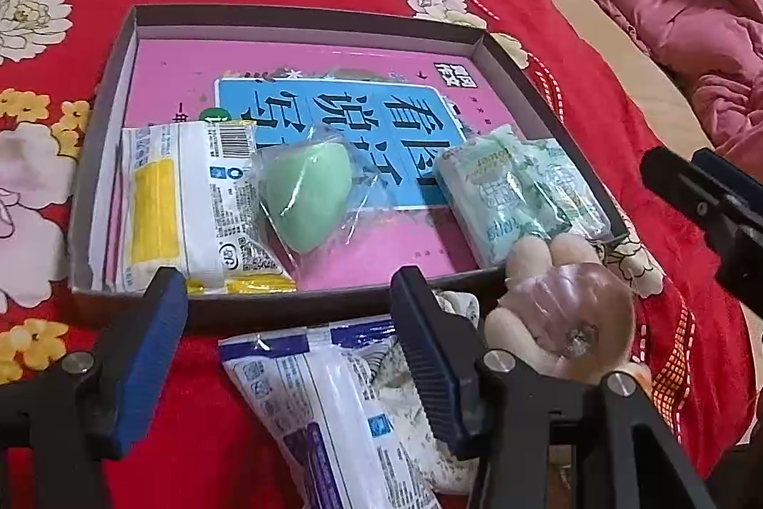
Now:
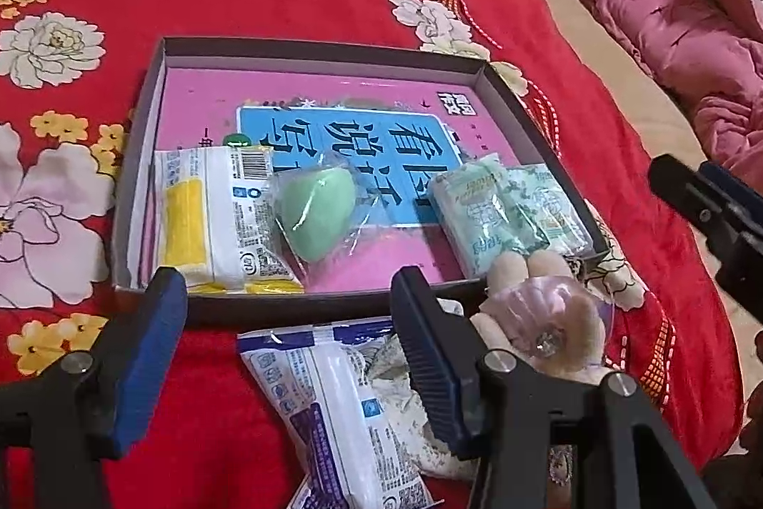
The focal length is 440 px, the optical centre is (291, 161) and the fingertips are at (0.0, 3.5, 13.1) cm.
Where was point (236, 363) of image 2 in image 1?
[219, 374]
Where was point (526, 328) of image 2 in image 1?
[554, 324]
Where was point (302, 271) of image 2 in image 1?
[292, 263]
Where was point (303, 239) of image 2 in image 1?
[292, 225]
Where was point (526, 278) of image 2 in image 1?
[551, 266]
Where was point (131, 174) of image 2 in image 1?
[94, 155]
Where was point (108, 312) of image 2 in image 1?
[69, 317]
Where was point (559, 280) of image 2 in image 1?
[588, 268]
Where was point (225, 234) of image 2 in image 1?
[201, 222]
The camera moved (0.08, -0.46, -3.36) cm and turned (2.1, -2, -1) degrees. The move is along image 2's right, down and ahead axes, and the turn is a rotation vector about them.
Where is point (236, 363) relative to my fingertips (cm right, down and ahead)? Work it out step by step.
Same point in image 1: (219, 374)
Lens distortion: noticeable, but triangulation still works here
Corrected for the turn = (219, 374) rotated by (-2.1, 2, 1) degrees = (230, 392)
Disparity in y = 392 − 363 = 29 px
Pixels from centre = 392 − 161 = 231 px
Depth = (focal length × move down − pixels from centre × move ahead) ÷ disparity = (440 × (-0.46) − 231 × (-3.36)) ÷ 29 = (-202.4 − (-776.16)) ÷ 29 = 573.76 ÷ 29 = 19.8 cm
Right of the camera ≈ -2.7 cm
Down from the camera ≈ 9.8 cm
From the fingertips = (right, down, depth) − fingertips = (-2.7, 9.8, 19.8) − (0.0, 3.5, 13.1) = (-2.7, 6.3, 6.7) cm
Would closing now pinch that exact spot? no
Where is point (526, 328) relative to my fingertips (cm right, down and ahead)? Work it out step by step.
Same point in image 1: (554, 324)
Lens distortion: too large to triangulate
Depth by eye ≈ 17.5 cm
Right of the camera ≈ 11.1 cm
Down from the camera ≈ 7.8 cm
From the fingertips = (right, down, depth) − fingertips = (11.1, 7.8, 17.5) − (0.0, 3.5, 13.1) = (11.1, 4.3, 4.4) cm
Would closing now pinch that exact spot? no
